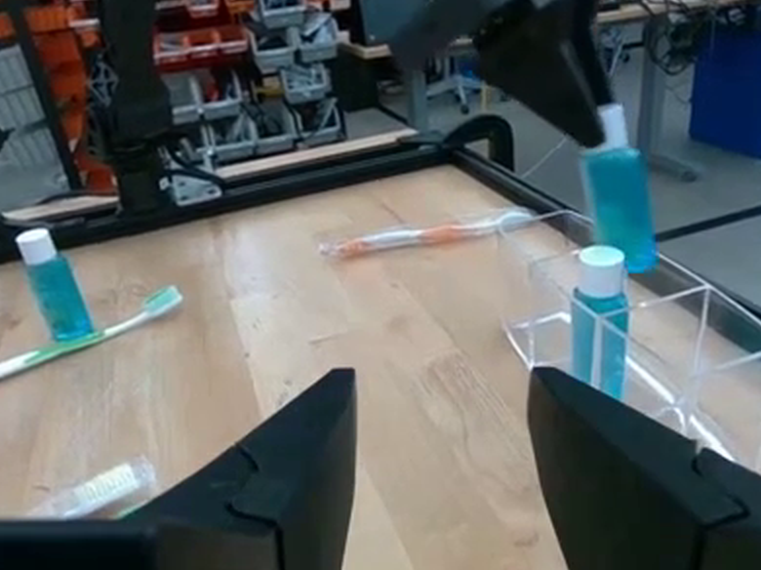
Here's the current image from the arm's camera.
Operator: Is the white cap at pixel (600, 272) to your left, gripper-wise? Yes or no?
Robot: no
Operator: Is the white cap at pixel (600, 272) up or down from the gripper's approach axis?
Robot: down
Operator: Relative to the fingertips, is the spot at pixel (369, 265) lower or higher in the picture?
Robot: higher
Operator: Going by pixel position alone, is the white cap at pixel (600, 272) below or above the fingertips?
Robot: above
